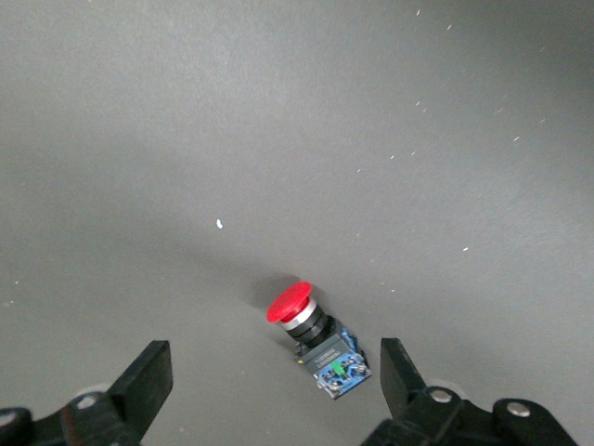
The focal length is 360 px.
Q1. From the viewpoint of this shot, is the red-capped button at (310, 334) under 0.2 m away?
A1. No.

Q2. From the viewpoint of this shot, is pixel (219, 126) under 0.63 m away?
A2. Yes.

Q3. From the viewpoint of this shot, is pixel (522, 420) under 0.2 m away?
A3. Yes.

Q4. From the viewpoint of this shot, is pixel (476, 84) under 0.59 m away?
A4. Yes.

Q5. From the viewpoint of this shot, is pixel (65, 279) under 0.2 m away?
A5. No.

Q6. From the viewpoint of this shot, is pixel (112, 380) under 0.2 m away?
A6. No.

